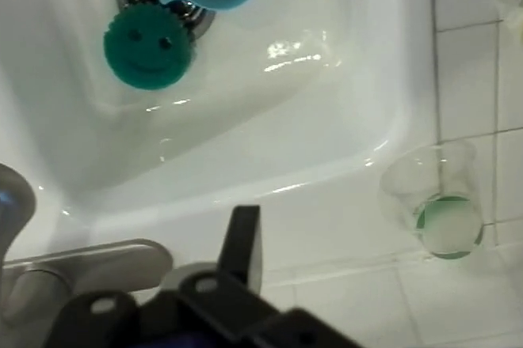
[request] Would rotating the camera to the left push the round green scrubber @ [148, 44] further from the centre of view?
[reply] No
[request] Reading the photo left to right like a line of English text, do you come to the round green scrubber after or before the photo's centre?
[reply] Before
